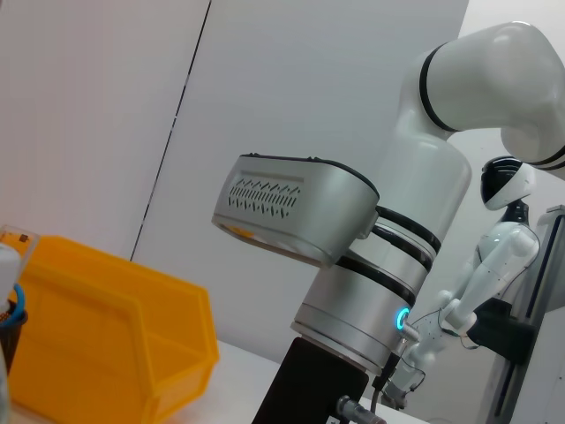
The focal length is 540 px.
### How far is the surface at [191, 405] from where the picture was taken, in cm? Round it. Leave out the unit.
56

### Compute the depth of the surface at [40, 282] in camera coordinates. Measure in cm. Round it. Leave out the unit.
44

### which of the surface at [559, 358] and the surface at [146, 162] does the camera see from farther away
surface at [559, 358]

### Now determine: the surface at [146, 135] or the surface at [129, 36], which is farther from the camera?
surface at [146, 135]

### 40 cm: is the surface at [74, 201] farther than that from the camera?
yes

